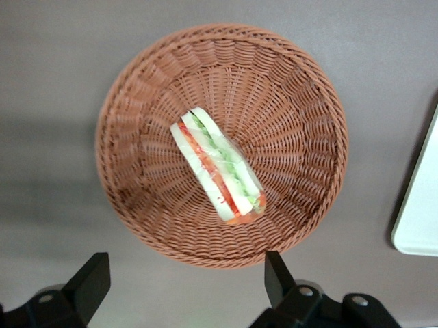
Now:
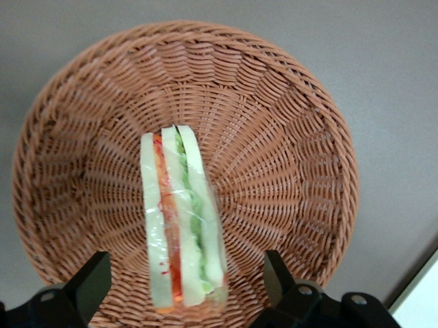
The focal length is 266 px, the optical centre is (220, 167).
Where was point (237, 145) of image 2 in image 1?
[238, 105]
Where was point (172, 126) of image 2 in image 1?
[188, 112]
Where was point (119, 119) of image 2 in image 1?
[150, 123]
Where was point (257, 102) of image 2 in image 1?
[240, 67]
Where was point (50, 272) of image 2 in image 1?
[153, 240]
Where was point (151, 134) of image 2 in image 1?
[176, 124]
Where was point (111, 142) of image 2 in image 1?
[151, 142]
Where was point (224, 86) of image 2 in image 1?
[212, 66]
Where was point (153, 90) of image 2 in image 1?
[163, 92]
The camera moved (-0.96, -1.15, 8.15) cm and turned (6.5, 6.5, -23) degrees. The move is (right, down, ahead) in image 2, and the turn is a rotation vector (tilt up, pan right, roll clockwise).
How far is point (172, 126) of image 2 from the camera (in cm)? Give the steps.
Match in image 1: (188, 112)
Lens distortion: small
Without the rotation = (188, 112) rotated by (-6.5, -6.5, 23) degrees = (177, 128)
Parallax in x = 177 - 172 = 5 px, too small to triangulate
Depth by eye ≈ 24.2 cm
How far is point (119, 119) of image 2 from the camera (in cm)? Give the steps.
Match in image 1: (150, 123)
Lens distortion: small
Without the rotation = (150, 123) rotated by (-6.5, -6.5, 23) degrees = (136, 122)
Parallax in x = 136 - 119 = 17 px
Pixels from centre = 136 - 220 = -84 px
Depth = (focal length × move right - pixels from centre × move ahead) / parallax = (266 × (-0.96) - (-84) × 8.15) / 17 = (-255.36 - (-684.6)) / 17 = 429.24 / 17 = 25.2 cm
